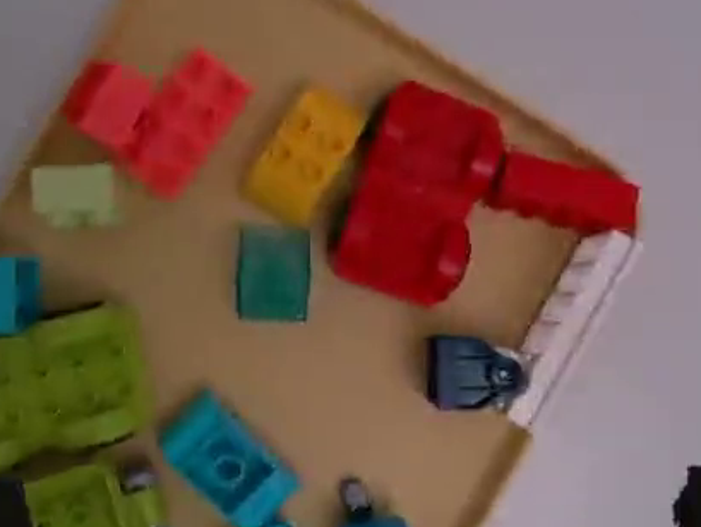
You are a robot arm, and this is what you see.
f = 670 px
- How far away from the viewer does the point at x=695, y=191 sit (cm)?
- 34 cm
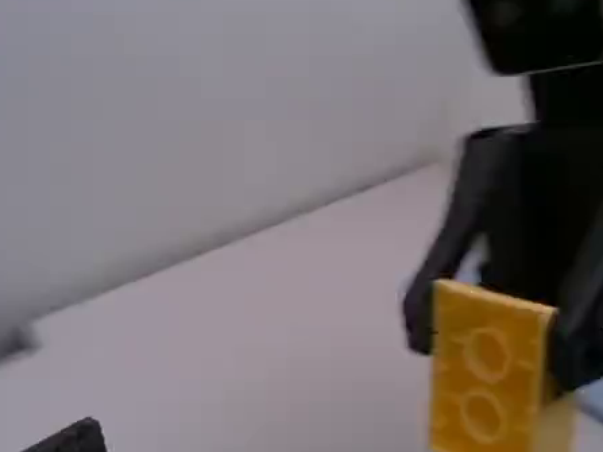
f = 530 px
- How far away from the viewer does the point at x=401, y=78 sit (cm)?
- 77 cm
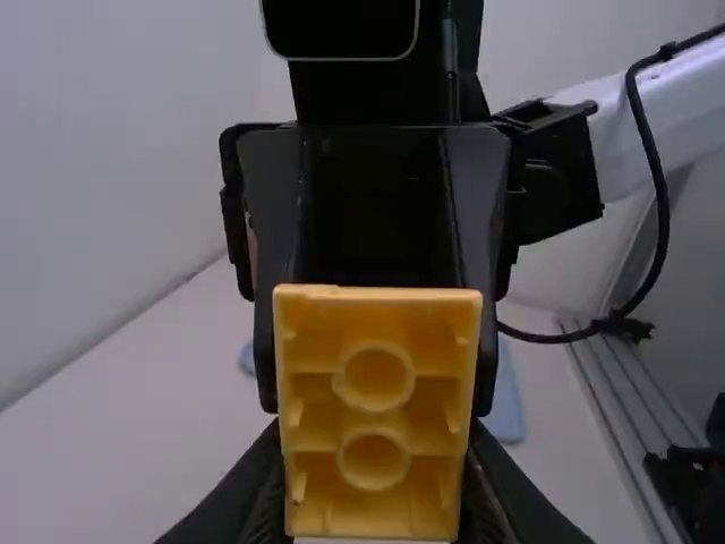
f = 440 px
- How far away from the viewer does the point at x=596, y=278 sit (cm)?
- 91 cm
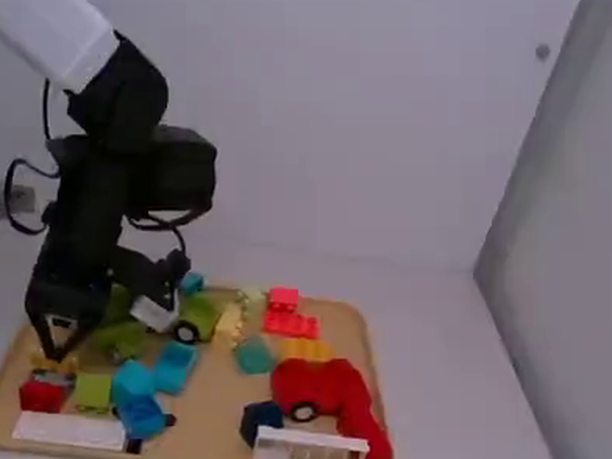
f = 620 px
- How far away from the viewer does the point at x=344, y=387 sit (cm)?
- 60 cm
